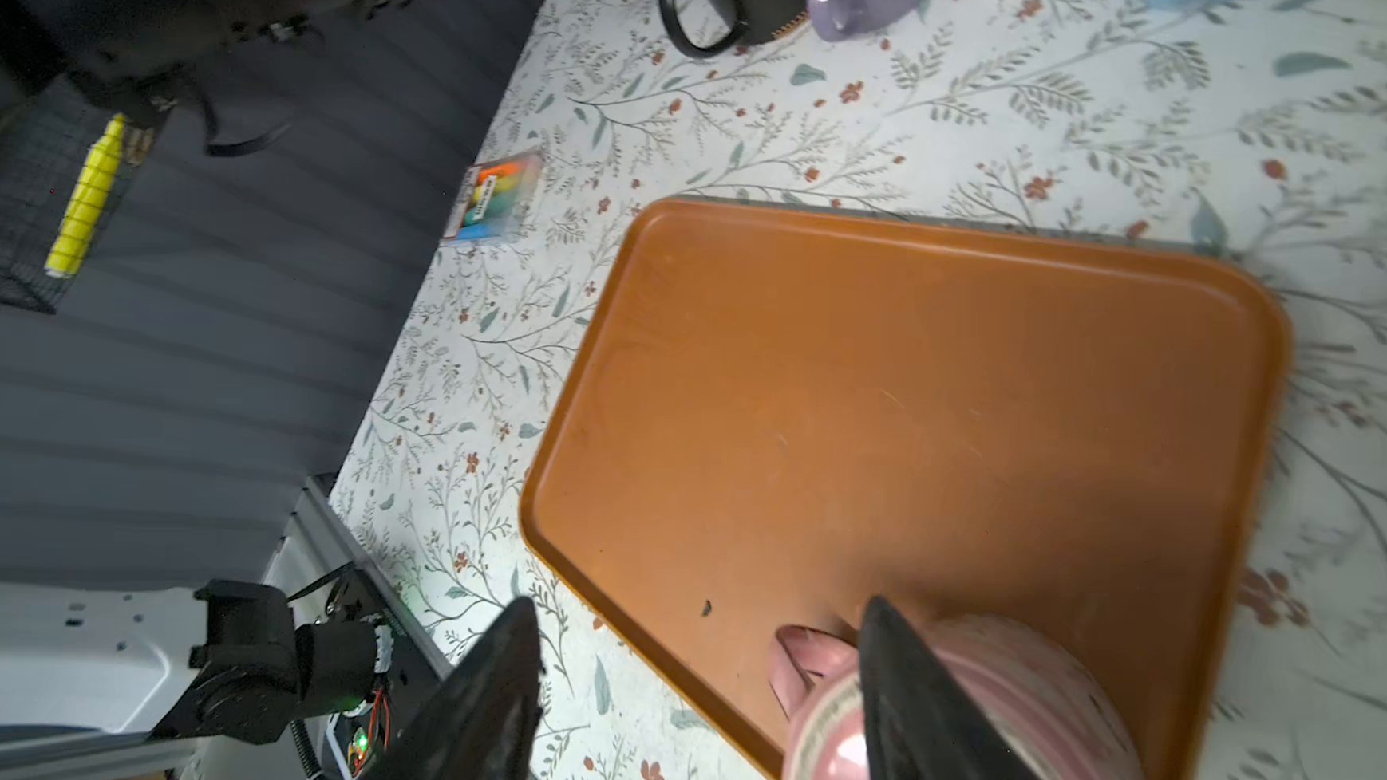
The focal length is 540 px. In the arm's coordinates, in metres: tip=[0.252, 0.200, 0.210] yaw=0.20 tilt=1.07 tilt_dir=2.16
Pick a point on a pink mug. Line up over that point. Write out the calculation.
Pink mug: pixel (1022, 678)
Spot straight below the gripper: (942, 615)
Error right in the image ≈ 0.038 m
Error up in the image ≈ -0.014 m
Image right, in the arm's axes = (cos(yaw), sin(yaw)) = (cos(0.20), sin(0.20)) = (0.980, 0.199)
Image up, in the arm's axes = (-sin(yaw), cos(yaw)) = (-0.199, 0.980)
Move = error right * image right + error up * image up = 0.038 * (0.980, 0.199) + (-0.014) * (-0.199, 0.980) = (0.040, -0.006) m
Target = tip + move = (0.252, 0.200) + (0.040, -0.006) = (0.292, 0.194) m
Length of the move = sqrt(0.040^2 + (-0.006)^2) = 0.040 m
Already lined up (within 0.02 m)? 0.040 >= 0.02, so no
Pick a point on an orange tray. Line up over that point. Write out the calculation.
Orange tray: pixel (947, 419)
Spot straight below the gripper: (942, 615)
Error right in the image ≈ 0.019 m
Error up in the image ≈ 0.081 m
Image right, in the arm's axes = (cos(yaw), sin(yaw)) = (cos(0.20), sin(0.20)) = (0.980, 0.199)
Image up, in the arm's axes = (-sin(yaw), cos(yaw)) = (-0.199, 0.980)
Move = error right * image right + error up * image up = 0.019 * (0.980, 0.199) + 0.081 * (-0.199, 0.980) = (0.003, 0.083) m
Target = tip + move = (0.252, 0.200) + (0.003, 0.083) = (0.255, 0.283) m
Length of the move = sqrt(0.003^2 + 0.083^2) = 0.083 m
Already lined up (within 0.02 m)? 0.083 >= 0.02, so no
